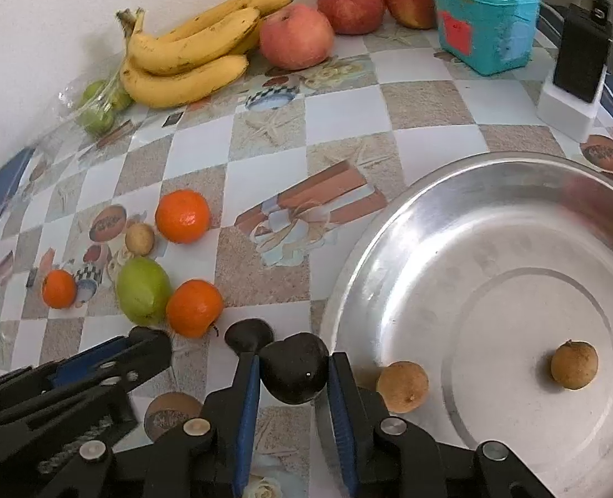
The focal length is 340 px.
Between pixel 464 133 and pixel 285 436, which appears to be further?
pixel 464 133

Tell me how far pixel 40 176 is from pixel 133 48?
0.849 feet

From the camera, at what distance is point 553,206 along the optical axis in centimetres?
16.9

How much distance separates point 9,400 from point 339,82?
33.3cm

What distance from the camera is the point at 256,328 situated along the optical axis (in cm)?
18.1

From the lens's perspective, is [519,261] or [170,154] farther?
[170,154]

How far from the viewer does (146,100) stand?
1.094ft

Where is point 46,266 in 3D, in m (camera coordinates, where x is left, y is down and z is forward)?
(0.286, 0.014, 0.295)

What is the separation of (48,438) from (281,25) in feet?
1.105

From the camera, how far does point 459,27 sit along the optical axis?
0.226 metres

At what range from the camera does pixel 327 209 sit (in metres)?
0.223

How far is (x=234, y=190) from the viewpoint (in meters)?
0.254

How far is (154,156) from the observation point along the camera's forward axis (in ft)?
1.002

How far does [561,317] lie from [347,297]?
0.127 m

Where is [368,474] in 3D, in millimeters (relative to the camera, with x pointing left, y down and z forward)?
(-15, 51, 64)

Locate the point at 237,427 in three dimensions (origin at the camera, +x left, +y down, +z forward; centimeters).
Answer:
(1.7, 4.5, 7.6)

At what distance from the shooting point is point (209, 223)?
23.5cm

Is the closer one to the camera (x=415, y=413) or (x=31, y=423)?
(x=31, y=423)

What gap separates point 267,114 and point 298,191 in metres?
0.096

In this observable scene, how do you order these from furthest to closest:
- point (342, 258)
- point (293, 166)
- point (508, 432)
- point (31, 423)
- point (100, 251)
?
point (100, 251) > point (293, 166) > point (342, 258) > point (508, 432) > point (31, 423)

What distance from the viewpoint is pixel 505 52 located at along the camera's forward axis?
21.9 cm

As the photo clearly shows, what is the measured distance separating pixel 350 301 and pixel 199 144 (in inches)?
8.43

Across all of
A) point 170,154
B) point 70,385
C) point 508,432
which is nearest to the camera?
point 70,385
